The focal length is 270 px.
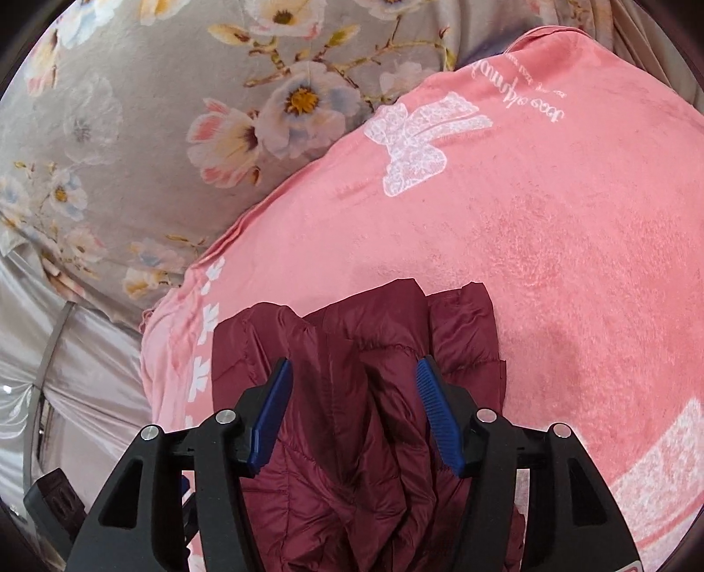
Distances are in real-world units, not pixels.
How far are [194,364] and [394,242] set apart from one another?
1.812 ft

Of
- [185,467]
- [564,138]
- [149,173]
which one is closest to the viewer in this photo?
[185,467]

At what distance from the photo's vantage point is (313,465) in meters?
0.14

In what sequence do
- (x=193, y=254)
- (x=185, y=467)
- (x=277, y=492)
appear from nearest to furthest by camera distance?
1. (x=185, y=467)
2. (x=277, y=492)
3. (x=193, y=254)

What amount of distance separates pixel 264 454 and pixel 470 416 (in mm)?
66

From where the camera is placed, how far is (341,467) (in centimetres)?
12.7

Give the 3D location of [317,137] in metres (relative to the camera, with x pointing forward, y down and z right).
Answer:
(0.515, -0.338, -0.079)

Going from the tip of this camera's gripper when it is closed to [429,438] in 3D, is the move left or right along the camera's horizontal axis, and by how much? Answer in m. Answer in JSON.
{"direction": "right", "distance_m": 0.044}

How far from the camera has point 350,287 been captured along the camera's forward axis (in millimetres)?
347

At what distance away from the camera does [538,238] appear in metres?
0.21

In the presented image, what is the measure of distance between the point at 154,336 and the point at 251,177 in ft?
1.88

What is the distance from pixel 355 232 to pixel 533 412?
321 millimetres

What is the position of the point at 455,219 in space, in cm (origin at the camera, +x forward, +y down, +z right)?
(28.6, -8.5, 11.4)

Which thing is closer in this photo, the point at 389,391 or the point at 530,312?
the point at 389,391

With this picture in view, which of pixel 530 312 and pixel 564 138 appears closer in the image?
pixel 530 312

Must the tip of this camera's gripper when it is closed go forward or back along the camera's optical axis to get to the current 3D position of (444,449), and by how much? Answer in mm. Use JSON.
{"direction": "back", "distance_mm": 53}

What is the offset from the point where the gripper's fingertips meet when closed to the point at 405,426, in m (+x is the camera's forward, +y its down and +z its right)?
(0.015, 0.040, 0.029)

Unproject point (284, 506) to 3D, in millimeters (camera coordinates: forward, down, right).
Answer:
(144, 148, -48)

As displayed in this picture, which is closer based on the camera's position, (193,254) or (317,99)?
(317,99)

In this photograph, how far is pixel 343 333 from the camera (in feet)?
0.61

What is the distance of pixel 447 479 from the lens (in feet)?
0.41

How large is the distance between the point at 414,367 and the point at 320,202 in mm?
390

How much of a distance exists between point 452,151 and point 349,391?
1.141ft

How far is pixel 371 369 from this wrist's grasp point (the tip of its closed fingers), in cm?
3.8

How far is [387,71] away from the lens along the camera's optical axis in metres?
0.41

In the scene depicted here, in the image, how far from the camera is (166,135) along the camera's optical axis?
0.36 metres

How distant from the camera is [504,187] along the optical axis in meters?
0.26
